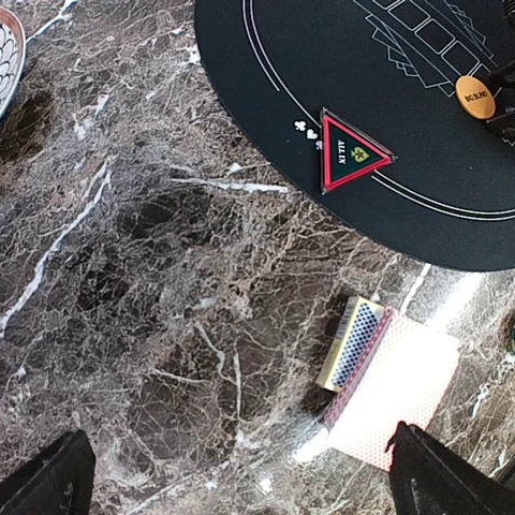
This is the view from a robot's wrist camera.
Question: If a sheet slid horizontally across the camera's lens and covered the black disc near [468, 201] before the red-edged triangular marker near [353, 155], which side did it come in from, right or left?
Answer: right

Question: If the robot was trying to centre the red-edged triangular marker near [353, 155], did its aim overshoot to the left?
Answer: yes

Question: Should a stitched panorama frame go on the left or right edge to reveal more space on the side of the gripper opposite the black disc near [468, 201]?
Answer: left

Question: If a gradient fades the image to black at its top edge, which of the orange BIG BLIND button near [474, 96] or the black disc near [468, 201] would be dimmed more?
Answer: the orange BIG BLIND button

